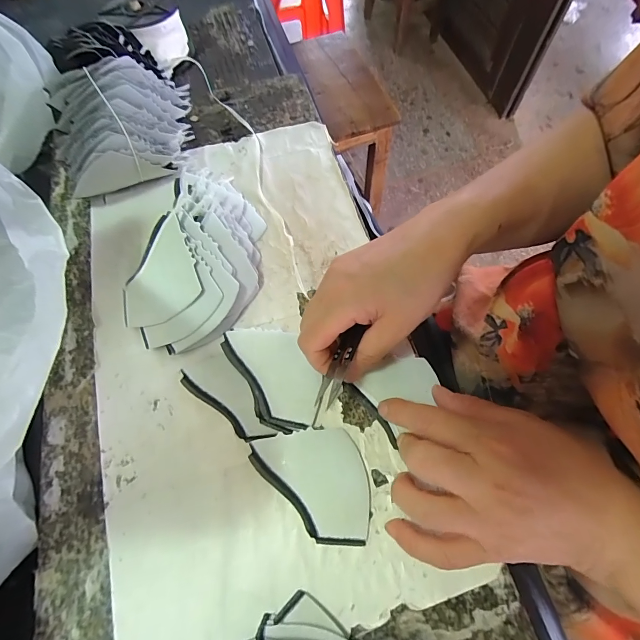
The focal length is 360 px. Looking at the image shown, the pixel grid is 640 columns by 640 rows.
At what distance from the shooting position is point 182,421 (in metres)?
0.279

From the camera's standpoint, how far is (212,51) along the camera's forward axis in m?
0.485

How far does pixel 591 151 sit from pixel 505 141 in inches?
54.36

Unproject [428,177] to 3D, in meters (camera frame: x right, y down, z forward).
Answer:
(0.405, -0.531, 1.358)

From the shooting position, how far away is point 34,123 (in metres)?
0.369

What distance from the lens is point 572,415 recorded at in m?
0.275

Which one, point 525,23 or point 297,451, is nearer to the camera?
point 297,451

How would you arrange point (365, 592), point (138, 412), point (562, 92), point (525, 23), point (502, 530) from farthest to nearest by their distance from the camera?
point (562, 92) > point (525, 23) > point (138, 412) > point (365, 592) > point (502, 530)

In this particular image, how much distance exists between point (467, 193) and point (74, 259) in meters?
0.349

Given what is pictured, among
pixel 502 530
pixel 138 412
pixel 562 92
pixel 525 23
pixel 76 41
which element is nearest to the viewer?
pixel 502 530

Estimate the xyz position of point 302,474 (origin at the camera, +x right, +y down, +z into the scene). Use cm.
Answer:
(-1.3, 10.9, 25.7)

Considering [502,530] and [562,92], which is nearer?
[502,530]

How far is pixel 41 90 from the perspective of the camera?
347mm

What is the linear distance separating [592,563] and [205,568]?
0.230m

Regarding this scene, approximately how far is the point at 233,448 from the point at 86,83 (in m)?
0.348

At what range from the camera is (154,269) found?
29.0cm

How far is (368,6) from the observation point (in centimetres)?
172.4

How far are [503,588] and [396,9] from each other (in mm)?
2174

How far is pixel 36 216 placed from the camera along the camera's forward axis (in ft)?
0.828

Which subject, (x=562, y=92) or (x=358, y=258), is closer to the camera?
(x=358, y=258)

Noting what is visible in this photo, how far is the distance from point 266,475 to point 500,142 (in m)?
1.600

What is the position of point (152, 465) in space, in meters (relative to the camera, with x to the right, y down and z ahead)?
(-0.123, 0.107, 0.266)

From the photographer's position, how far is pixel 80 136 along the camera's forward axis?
1.063ft
